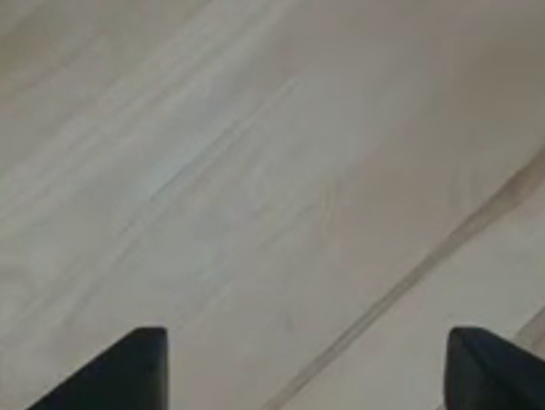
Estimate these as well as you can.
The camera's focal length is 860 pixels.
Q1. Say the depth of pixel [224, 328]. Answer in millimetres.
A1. 350

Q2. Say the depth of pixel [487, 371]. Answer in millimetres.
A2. 93

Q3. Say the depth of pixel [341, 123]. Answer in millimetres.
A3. 364

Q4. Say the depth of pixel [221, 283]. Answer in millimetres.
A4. 352

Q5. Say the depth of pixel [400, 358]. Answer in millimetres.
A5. 352

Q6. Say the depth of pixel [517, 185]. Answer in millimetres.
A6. 366

